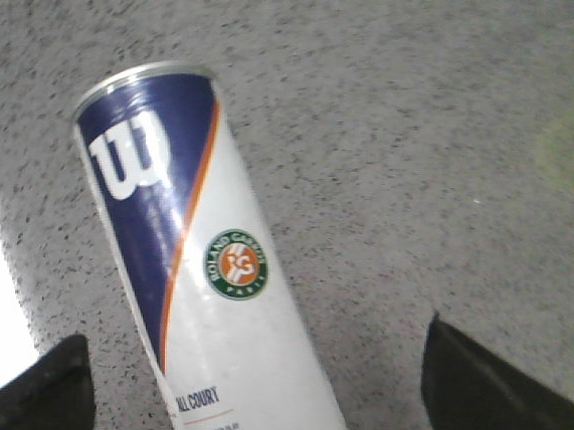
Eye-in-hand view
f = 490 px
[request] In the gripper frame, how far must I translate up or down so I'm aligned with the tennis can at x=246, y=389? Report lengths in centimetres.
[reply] 5.4 cm down.
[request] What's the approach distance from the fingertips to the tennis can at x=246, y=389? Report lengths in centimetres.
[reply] 6.0 cm.
